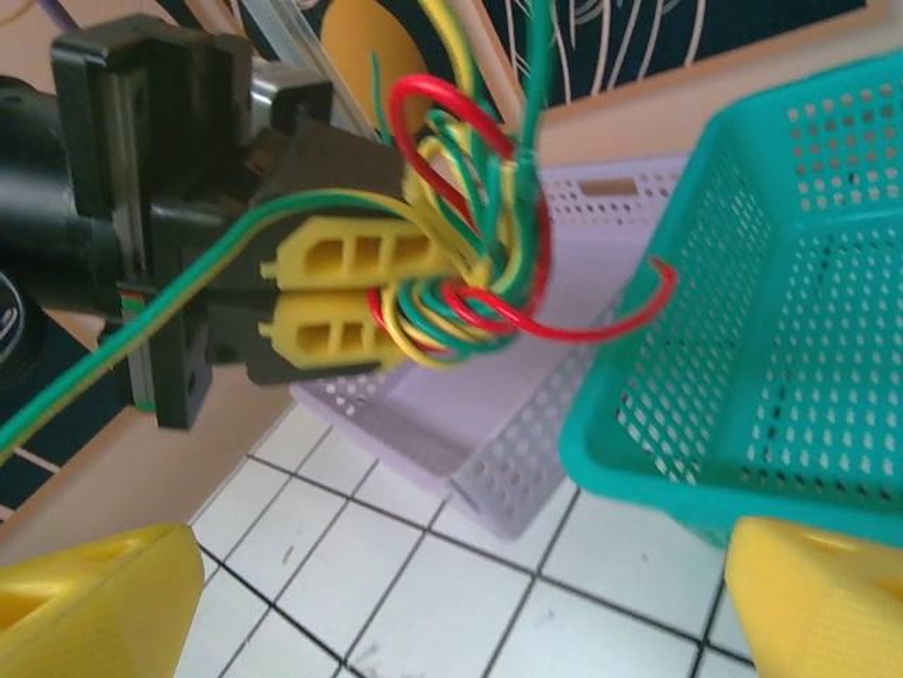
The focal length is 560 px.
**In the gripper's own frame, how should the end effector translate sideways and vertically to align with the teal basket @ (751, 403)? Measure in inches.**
The sideways and vertical offset from the gripper's axis to the teal basket @ (751, 403) is 7.1 inches right and 4.4 inches down.

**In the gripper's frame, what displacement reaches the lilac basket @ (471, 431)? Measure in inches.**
It's 0.5 inches right, 7.7 inches down and 12.3 inches forward.

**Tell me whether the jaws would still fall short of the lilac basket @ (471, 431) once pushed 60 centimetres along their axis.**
nope

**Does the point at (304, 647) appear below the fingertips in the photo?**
Yep.

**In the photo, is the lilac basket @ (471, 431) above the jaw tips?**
Yep.

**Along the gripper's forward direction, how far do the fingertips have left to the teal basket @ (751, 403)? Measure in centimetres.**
Roughly 22.1 centimetres.

